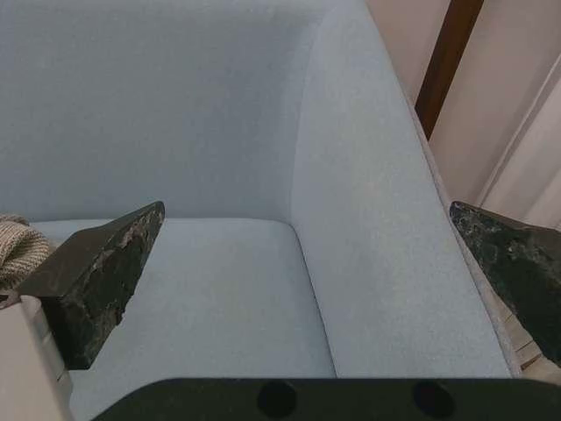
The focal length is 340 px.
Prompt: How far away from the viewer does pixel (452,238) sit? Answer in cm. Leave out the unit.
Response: 25.5

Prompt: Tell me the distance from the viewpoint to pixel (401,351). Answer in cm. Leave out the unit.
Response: 24.9

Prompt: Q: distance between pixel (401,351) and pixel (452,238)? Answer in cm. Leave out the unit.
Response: 9.2

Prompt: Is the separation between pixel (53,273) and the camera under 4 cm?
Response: No

